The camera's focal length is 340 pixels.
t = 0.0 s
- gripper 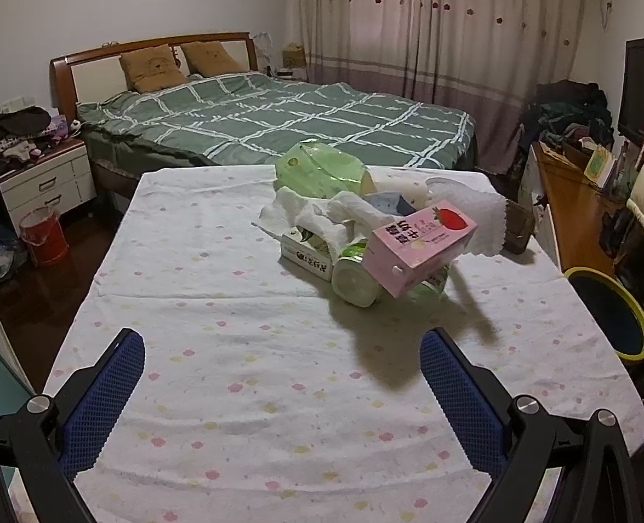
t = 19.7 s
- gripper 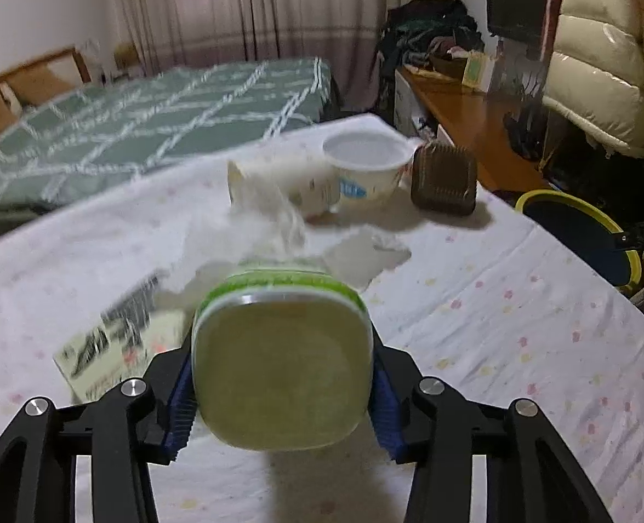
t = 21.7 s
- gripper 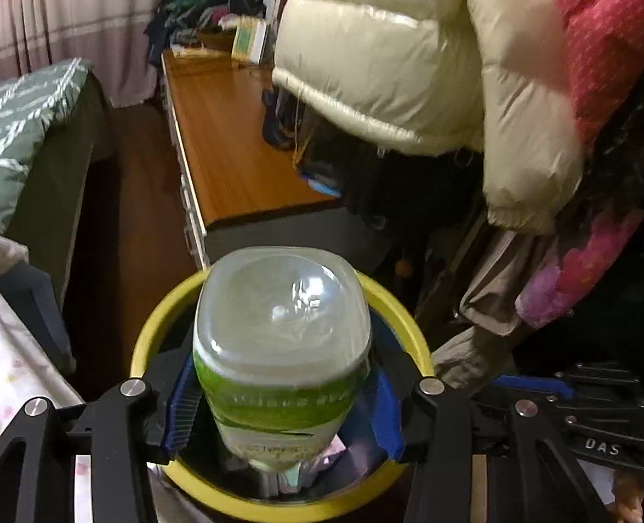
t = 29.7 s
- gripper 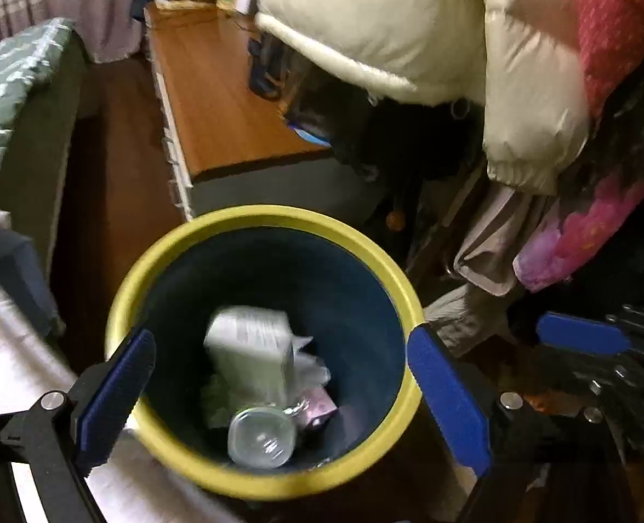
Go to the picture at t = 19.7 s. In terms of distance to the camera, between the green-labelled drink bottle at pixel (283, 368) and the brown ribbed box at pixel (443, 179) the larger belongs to the brown ribbed box.
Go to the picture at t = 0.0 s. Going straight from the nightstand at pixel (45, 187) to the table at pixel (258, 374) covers 182 centimetres.
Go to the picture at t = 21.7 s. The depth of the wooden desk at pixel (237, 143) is 71 centimetres.
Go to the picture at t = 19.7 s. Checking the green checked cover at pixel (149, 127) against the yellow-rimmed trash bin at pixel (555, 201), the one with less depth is the yellow-rimmed trash bin.
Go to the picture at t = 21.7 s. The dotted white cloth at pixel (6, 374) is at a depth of 13 centimetres.
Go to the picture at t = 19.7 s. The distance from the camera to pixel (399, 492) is 14 centimetres.
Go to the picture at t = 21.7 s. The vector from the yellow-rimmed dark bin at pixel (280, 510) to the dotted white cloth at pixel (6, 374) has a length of 19 centimetres.
